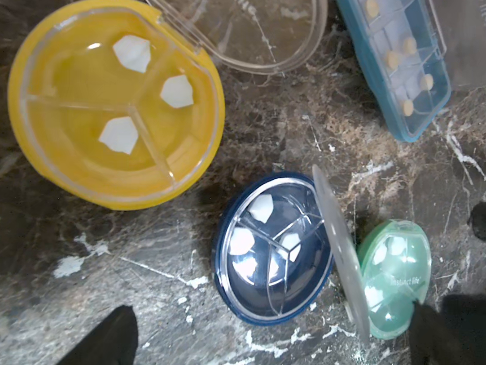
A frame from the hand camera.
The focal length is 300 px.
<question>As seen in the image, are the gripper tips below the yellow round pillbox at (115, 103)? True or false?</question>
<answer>True.</answer>
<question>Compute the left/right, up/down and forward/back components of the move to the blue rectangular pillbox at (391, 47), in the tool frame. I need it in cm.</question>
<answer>It's 8.2 cm right, 5.6 cm up and 14.9 cm forward in the gripper's frame.</answer>
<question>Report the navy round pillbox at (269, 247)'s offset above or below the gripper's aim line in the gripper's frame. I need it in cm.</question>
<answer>The gripper's vertical error to the navy round pillbox at (269, 247), expressed in its own frame, is 2.8 cm down.</answer>
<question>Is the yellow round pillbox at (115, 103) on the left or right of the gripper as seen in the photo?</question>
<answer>Left, no doubt.</answer>
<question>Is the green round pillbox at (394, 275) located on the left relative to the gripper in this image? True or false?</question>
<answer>False.</answer>
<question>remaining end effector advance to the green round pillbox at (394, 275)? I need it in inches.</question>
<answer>Approx. 3.6 in.</answer>
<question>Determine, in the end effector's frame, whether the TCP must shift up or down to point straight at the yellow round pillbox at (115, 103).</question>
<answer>In gripper coordinates, the vertical direction toward the yellow round pillbox at (115, 103) is up.</answer>
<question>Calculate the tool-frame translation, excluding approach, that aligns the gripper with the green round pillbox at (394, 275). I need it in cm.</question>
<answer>The in-plane displacement from the gripper axis to the green round pillbox at (394, 275) amounts to 8.7 cm right and 7.9 cm down.</answer>
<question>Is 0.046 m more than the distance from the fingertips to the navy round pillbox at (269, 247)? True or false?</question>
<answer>False.</answer>
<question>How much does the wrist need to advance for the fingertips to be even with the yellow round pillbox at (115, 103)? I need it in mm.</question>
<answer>It's 56 mm.</answer>
